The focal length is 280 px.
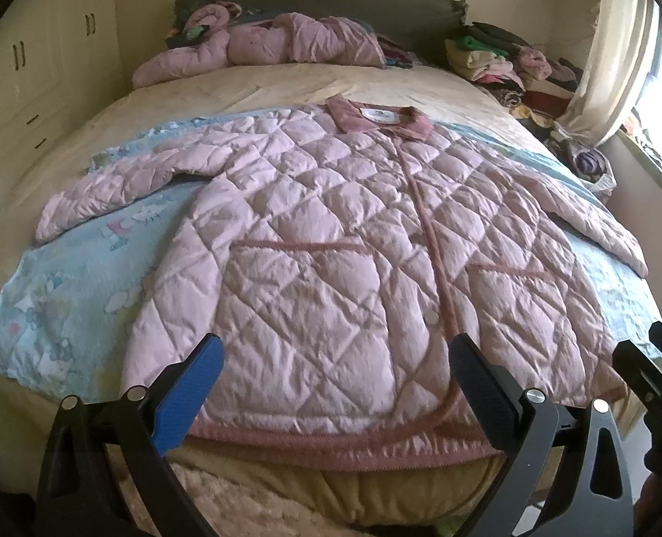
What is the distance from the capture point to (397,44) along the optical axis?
1132 millimetres

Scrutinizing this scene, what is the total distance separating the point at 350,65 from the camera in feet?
3.52

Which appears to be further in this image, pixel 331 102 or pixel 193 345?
pixel 331 102

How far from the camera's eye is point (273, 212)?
29.8 centimetres

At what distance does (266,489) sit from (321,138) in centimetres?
50.5

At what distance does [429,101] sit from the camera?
785 millimetres

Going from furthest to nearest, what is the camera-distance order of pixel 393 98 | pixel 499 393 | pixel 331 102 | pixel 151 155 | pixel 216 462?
pixel 393 98
pixel 331 102
pixel 151 155
pixel 216 462
pixel 499 393

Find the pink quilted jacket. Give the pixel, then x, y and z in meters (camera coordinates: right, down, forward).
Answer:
(335, 228), at (0.004, -0.043, 0.287)

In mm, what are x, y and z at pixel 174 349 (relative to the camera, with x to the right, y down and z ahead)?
(-127, 66, 190)

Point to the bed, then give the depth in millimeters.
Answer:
[263,85], 783 millimeters

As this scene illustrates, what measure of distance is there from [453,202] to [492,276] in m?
0.13

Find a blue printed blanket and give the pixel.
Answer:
(62, 290)

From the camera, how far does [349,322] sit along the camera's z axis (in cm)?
21.8

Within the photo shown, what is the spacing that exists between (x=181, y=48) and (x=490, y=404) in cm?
170.4

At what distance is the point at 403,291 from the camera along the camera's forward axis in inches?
9.50

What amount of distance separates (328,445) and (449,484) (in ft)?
0.40

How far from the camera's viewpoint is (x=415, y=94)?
81.1cm

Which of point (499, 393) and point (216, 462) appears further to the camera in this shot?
point (216, 462)

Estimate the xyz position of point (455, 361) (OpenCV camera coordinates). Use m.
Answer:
(0.051, 0.038, 0.100)

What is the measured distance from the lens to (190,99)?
73.0cm
